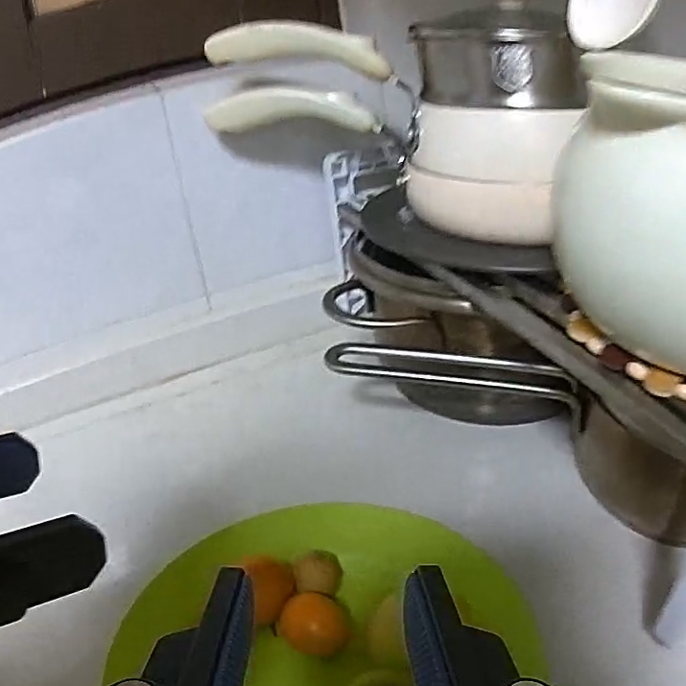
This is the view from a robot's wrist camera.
Q: Would the orange located at x=311, y=624 be too wide for fingers opened to 0.05 m?
A: no
Q: What is the camera-frame offset (left/right, up/down, forward/back) of the orange located at x=311, y=624 relative to the small round tan fruit located at x=317, y=571? [m] Positive means right and down and forward.
A: (+0.00, +0.02, -0.03)
